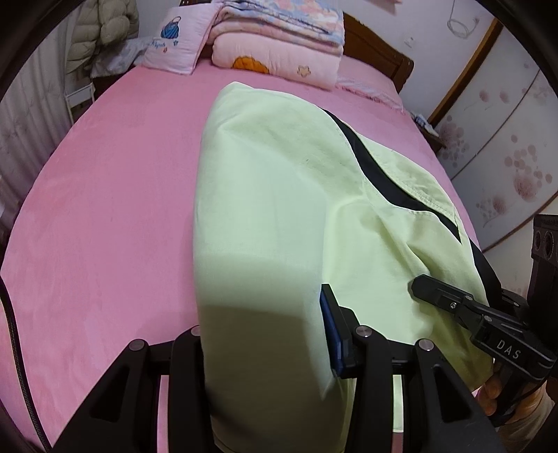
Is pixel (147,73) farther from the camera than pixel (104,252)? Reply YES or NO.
YES
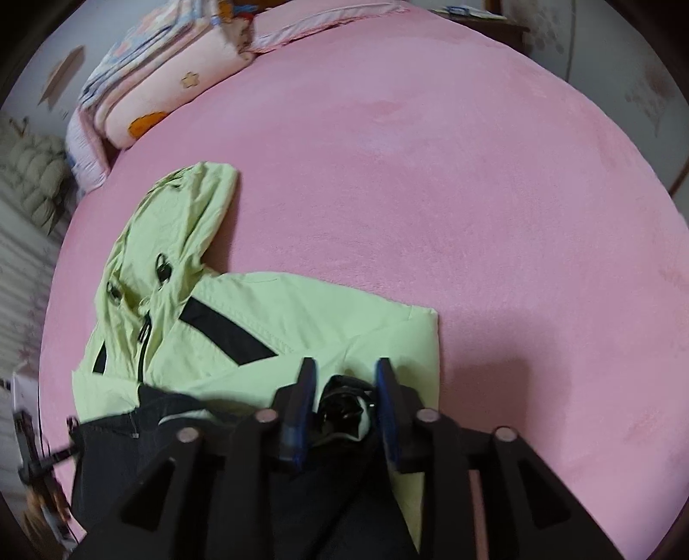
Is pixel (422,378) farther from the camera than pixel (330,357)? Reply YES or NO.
NO
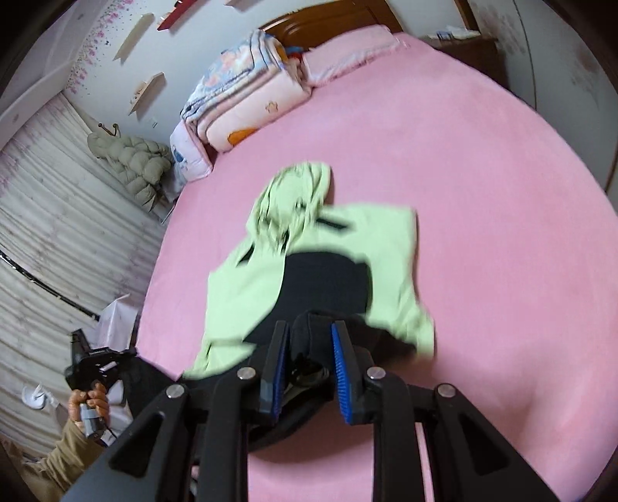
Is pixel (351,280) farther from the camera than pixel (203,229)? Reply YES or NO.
NO
